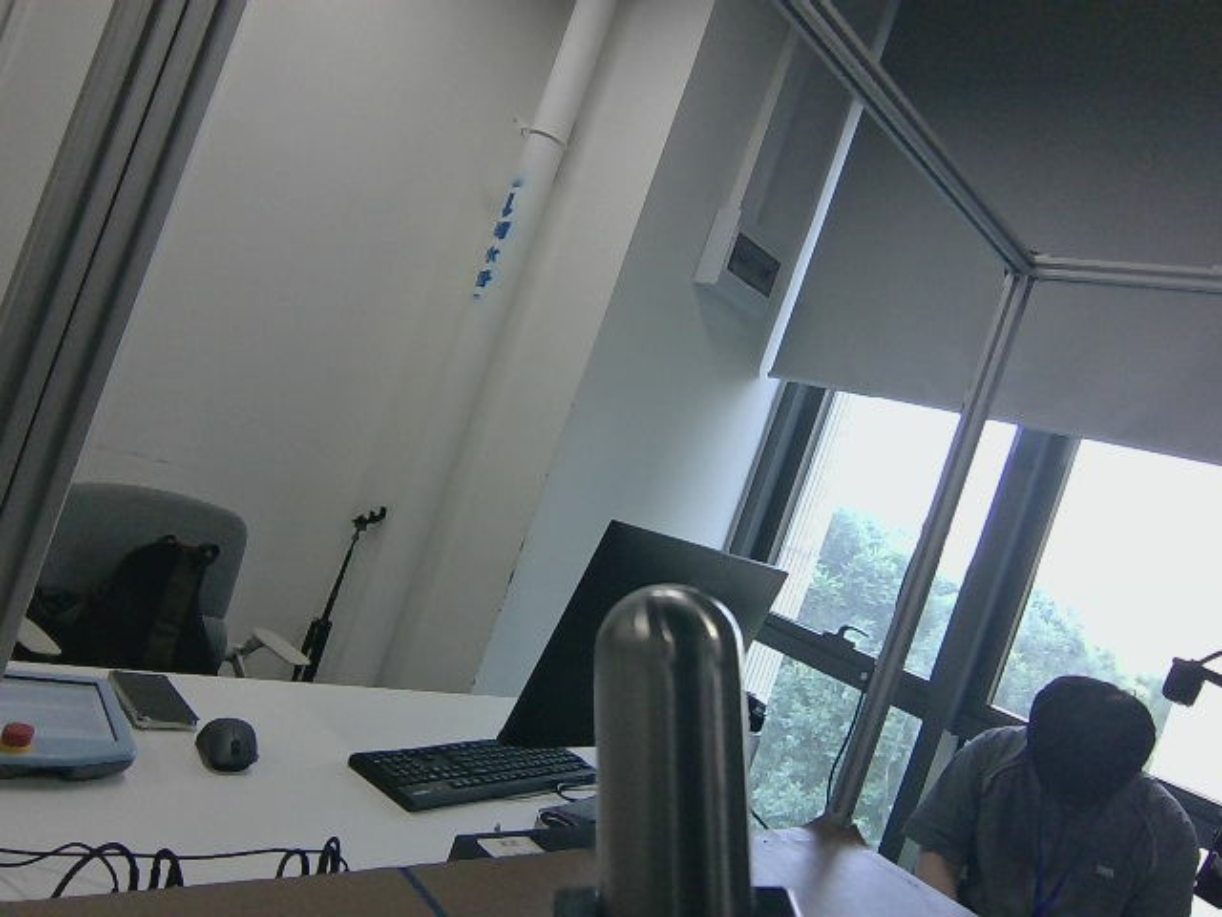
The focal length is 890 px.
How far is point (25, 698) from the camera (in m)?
1.04
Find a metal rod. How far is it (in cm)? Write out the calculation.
Pixel: (913, 591)
Edges: (837, 821), (1021, 276)
Apparent size = sqrt((1021 - 837)**2 + (821 - 276)**2) = 575 px
Actual size ~ 88.5 cm
Depth = focal length * actual size / apparent size = 890 * 88.5 / 575 = 137.0 cm
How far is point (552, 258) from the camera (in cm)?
266.8
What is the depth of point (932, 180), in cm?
115.4
